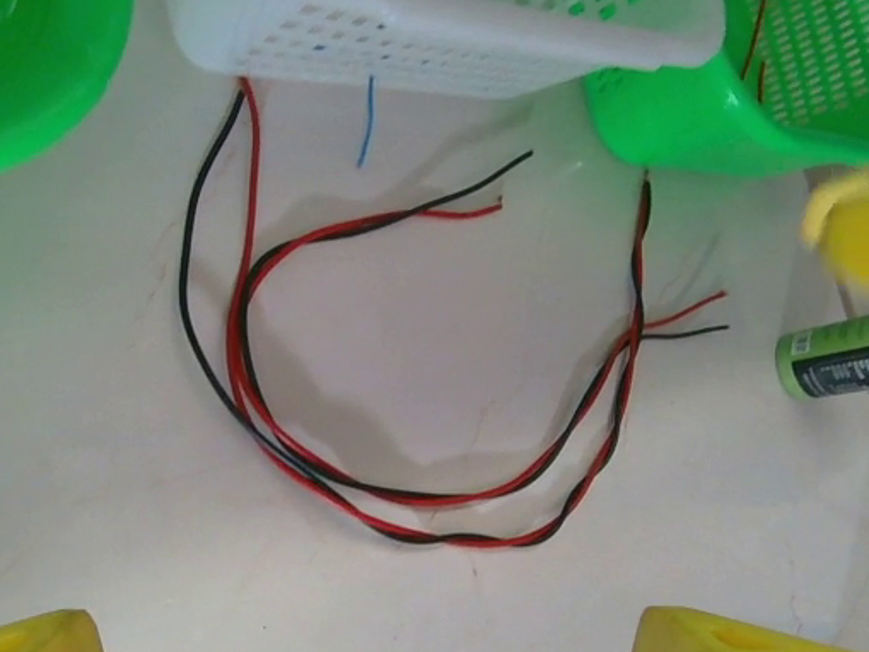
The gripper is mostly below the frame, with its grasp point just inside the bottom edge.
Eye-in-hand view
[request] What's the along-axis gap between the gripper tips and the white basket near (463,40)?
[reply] 7.0 inches.
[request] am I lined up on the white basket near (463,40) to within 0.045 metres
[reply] No.
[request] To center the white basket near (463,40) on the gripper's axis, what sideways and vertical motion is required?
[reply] 1.3 inches right, 3.2 inches up.
